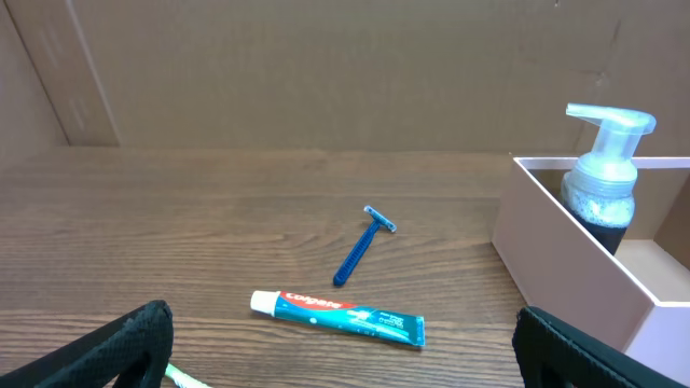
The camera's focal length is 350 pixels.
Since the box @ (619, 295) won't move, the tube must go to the right in the image to meet it.
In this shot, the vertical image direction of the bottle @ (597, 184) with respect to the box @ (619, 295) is up.
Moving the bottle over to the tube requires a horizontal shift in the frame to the left.
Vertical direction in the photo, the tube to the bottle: up.
